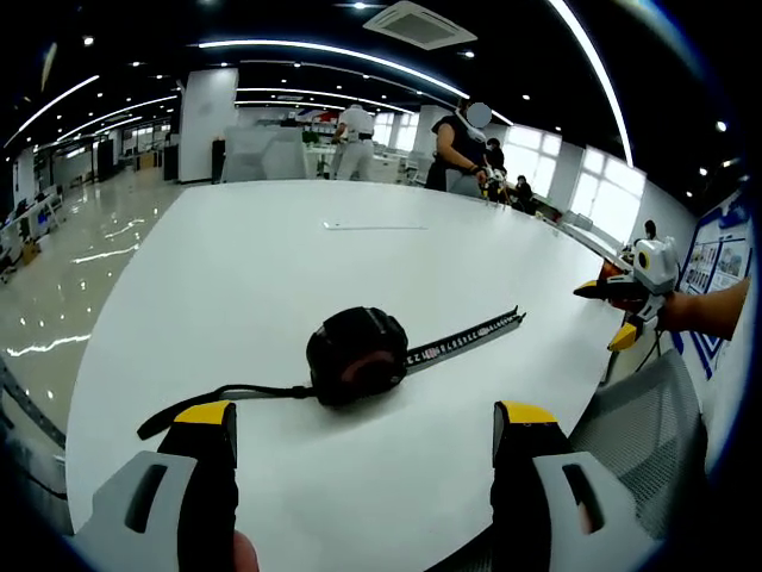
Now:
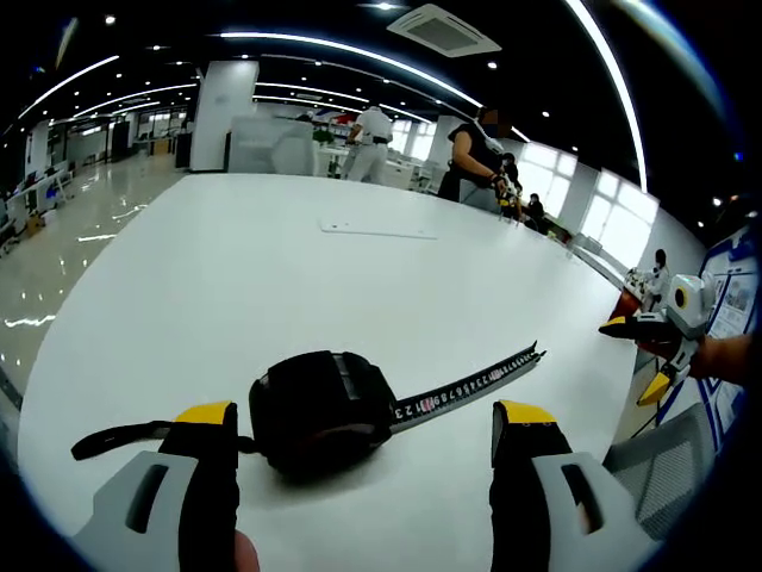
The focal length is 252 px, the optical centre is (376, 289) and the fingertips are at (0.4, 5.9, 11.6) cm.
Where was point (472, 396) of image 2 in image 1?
[464, 347]
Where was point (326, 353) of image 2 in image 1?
[361, 308]
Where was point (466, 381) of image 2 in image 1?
[459, 336]
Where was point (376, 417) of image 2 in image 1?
[396, 351]
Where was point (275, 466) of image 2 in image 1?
[325, 404]
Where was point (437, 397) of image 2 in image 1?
[437, 347]
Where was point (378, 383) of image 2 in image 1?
[396, 325]
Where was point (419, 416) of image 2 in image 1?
[425, 361]
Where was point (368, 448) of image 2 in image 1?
[390, 383]
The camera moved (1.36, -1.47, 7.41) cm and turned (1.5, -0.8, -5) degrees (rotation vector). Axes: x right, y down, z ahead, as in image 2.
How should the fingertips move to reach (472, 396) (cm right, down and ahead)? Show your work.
Match in image 1: (464, 347)
Lens distortion: too large to triangulate
Depth ≈ 22.2 cm
Right of the camera ≈ 9.5 cm
Down from the camera ≈ 10.6 cm
Offset = (right, down, depth) − fingertips = (9.5, 10.6, 22.2) − (0.4, 5.9, 11.6) = (9.1, 4.7, 10.6) cm
Would the fingertips close on that exact spot? no
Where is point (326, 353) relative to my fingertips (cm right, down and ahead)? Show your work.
Match in image 1: (361, 308)
Lens distortion: small
Corrected for the turn = (361, 308) rotated by (-1.5, 0.8, 5) degrees = (363, 313)
Shift in y = 313 − 353 = -40 px
Pixels from centre = 313 − 289 = 24 px
Depth = (focal length × move down − pixels from centre × move ahead) / shift = (252 × (-1.47) − 24 × 7.41) / (-40) = (-370.44 − 177.84) / (-40) = -548.28 / (-40) = 13.7 cm
Right of the camera = (x − centre x) × depth / focal length = (326 − 376) × 13.7 / 252 = -2.7 cm
Down from the camera = (y − centre y) × depth / focal length = (353 − 289) × 13.7 / 252 = 3.5 cm
Offset = (right, down, depth) − fingertips = (-2.7, 3.5, 13.7) − (0.4, 5.9, 11.6) = (-3.1, -2.4, 2.1) cm
Would the fingertips close on that exact spot? no
